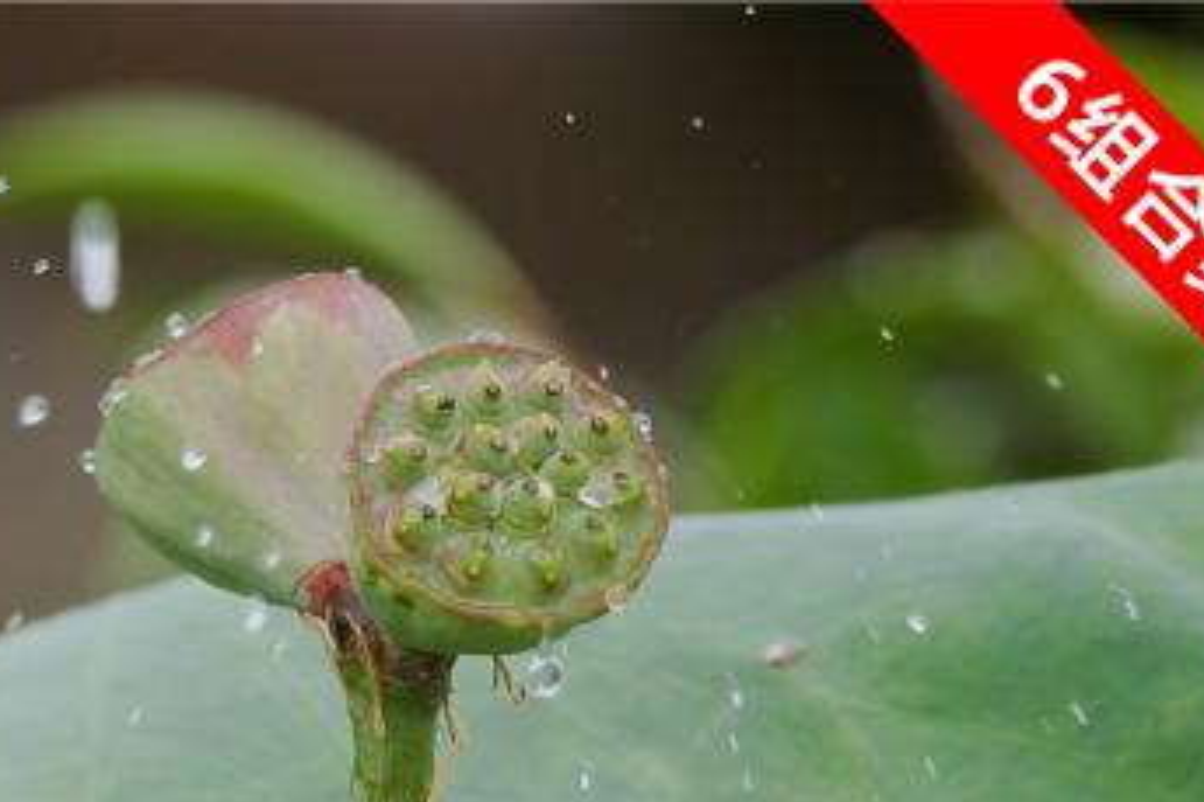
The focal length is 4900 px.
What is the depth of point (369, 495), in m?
1.002
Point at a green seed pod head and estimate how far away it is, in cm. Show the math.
Pixel: (498, 502)
Endpoints: (351, 565), (649, 439)
Size in the image = √((649 − 351)² + (565 − 439)²) = 324 px
Real size ≈ 6.6 cm
Depth = focal length × real size ÷ size in the image = 4900 × 6.6 ÷ 324 = 99.8 cm
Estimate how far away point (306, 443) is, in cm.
103.4
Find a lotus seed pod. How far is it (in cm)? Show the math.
Pixel: (257, 432)
Endpoints: (159, 548), (376, 292)
Size in the image = √((376 − 159)² + (548 − 292)²) = 336 px
Real size ≈ 7.1 cm
Depth = focal length × real size ÷ size in the image = 4900 × 7.1 ÷ 336 = 103.5 cm
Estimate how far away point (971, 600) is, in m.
1.458
